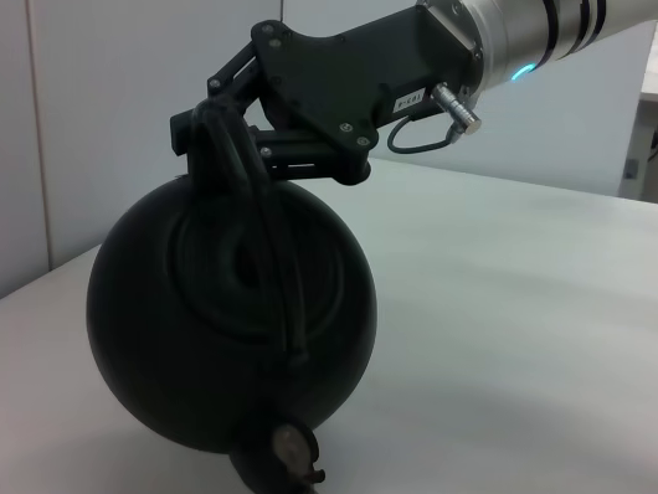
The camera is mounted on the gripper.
What's the length of the vector from the lid at 234,264 to the surface at 584,65? Use centimeters.
59.6 cm.

checking depth order, the surface at 263,399 or the surface at 436,191 nearer the camera?
The surface at 263,399.

For my depth test, please say which of the lid at 234,264 and the surface at 467,457 is the farther object.
The surface at 467,457.

distance the surface at 436,191 and the surface at 332,255
Use centimeters.
49.5 cm.

Is the surface at 584,461 further back in the scene than the surface at 332,255? (Y/N)
Y.

Find the distance between the surface at 584,65 and the camera. Use centimeters.
78.1 cm.

Calculate the distance from the surface at 104,279 to the surface at 584,461. Use centimeters.
26.7 cm.

